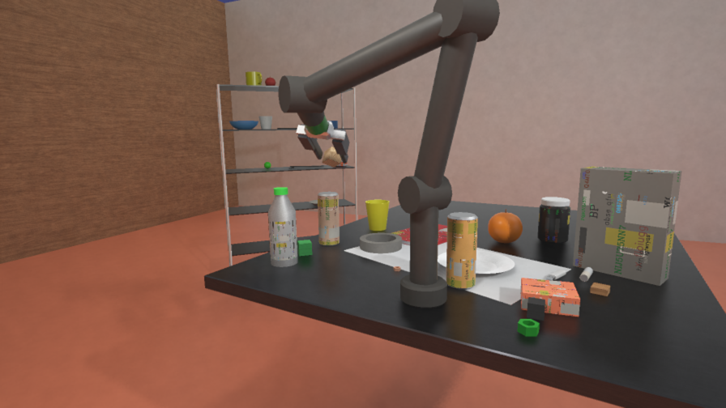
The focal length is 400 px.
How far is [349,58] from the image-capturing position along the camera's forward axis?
0.605 meters

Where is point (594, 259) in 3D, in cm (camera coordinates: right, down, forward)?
(46.7, 11.2, 80.5)

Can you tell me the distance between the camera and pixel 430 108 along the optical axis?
1.912 feet

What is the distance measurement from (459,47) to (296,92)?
0.854 feet

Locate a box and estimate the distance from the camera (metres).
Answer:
(626, 222), 0.753 metres

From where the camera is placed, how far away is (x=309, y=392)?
144.8 cm

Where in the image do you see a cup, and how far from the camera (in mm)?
(377, 214), 1151 mm

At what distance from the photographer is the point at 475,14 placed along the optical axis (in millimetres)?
509

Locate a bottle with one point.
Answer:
(282, 230)

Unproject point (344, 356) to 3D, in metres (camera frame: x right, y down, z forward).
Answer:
(-0.077, 0.641, 1.676)

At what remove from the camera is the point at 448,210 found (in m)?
1.460

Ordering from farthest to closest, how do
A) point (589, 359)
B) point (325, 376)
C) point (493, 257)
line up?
point (325, 376)
point (493, 257)
point (589, 359)

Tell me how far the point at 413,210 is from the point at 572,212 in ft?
3.274

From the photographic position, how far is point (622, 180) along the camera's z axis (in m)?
0.750

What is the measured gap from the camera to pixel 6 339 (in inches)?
73.12

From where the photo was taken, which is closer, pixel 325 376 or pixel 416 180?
pixel 416 180

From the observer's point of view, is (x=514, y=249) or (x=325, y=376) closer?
(x=514, y=249)

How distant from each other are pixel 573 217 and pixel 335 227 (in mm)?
816

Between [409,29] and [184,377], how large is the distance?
1.547 m

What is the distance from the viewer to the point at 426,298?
0.640 metres
